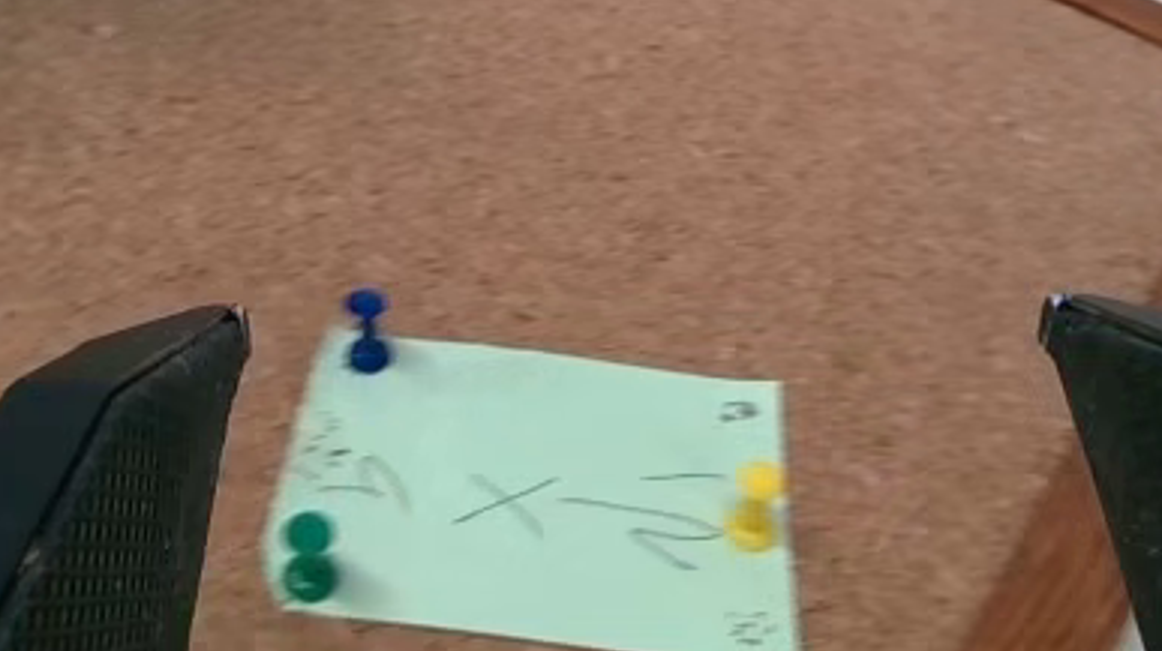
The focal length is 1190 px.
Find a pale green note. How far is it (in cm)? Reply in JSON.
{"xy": [544, 520], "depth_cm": 17.3}
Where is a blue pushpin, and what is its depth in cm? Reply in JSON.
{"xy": [364, 322], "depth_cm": 18.6}
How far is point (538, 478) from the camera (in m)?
0.178
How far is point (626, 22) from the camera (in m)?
0.268
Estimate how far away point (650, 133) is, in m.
0.241
